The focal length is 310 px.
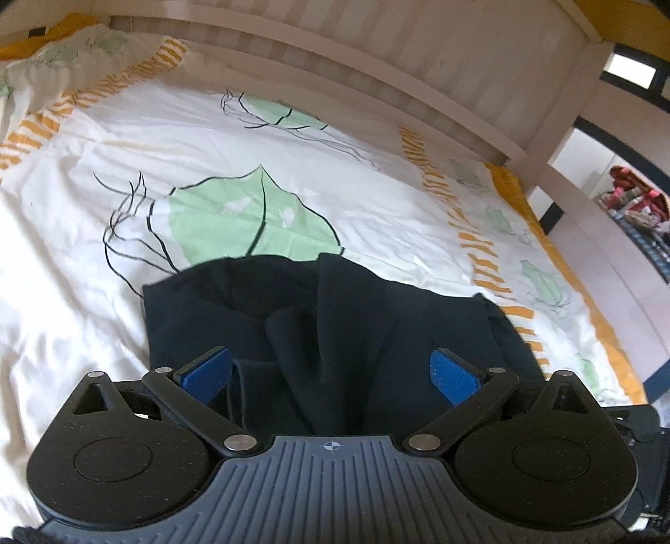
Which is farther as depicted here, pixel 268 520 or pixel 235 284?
pixel 235 284

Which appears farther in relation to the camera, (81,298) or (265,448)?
(81,298)

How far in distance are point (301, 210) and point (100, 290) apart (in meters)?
0.300

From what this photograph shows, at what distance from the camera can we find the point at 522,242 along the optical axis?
773 millimetres

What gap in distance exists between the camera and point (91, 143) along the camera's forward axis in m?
0.336

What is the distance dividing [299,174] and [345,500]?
19.58 inches

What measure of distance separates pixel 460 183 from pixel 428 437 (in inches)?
38.88

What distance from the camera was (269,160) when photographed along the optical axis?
47.2 centimetres

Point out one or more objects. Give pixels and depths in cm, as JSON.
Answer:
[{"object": "bedsheet", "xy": [210, 138], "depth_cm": 43.6}]

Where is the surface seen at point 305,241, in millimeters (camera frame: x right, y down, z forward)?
(-30, -45, 365)

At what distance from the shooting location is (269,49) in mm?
848

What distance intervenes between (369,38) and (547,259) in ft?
3.066

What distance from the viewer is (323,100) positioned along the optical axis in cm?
84.3

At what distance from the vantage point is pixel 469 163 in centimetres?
105.3

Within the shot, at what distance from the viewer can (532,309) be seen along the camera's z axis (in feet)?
1.574

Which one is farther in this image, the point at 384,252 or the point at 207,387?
the point at 384,252

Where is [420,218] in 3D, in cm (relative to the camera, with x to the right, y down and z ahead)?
(17.4, -11.8, 57.5)

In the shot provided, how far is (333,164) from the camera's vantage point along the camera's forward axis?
539 millimetres
